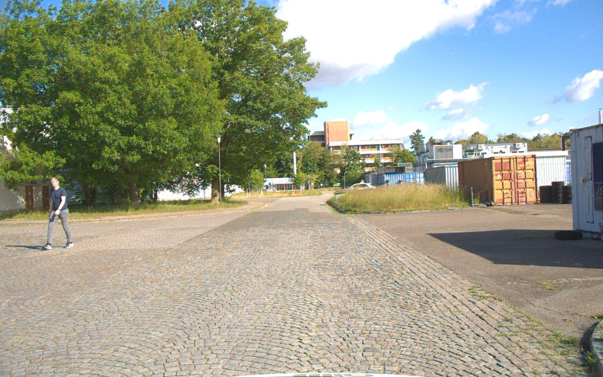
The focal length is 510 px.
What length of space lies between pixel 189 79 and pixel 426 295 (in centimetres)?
2548

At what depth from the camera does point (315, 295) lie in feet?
23.7

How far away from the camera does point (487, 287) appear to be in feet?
24.7

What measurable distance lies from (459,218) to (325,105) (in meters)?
22.7

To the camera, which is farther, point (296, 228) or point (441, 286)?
point (296, 228)

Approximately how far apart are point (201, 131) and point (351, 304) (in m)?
25.9

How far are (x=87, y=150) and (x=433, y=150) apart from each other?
1615 inches

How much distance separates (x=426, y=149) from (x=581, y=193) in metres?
55.3

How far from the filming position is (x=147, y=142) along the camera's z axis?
3515cm

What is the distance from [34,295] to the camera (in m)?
7.85

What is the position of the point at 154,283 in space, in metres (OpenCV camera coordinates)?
(-2.53, 1.55, 8.43)

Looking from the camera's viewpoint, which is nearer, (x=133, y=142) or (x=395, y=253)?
(x=395, y=253)

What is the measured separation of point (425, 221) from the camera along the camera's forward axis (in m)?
19.7

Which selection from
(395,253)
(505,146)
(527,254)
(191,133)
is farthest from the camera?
(505,146)

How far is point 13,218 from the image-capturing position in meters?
29.4

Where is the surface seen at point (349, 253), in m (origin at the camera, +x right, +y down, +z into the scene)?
(0.97, 1.47, 11.48)

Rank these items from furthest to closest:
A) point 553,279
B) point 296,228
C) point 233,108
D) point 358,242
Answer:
point 233,108 > point 296,228 > point 358,242 > point 553,279

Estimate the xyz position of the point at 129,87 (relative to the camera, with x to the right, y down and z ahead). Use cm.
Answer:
(-1103, -581, 3158)

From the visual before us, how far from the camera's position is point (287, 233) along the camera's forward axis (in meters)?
16.5

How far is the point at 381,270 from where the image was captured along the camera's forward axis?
9.23 metres

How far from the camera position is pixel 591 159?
12.1m

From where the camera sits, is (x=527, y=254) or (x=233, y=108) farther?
(x=233, y=108)

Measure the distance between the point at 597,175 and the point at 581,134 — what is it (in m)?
1.19
